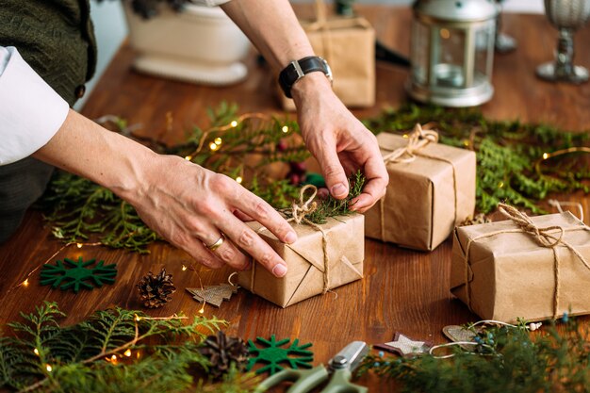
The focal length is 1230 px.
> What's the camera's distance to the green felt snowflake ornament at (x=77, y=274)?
1.37 m
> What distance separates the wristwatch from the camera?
1.44 m
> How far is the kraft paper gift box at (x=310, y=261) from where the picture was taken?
1.29 m
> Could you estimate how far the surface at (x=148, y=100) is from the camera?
1.86 m
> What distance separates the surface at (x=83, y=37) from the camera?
1.53 m
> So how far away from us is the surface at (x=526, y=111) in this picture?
1.80 m
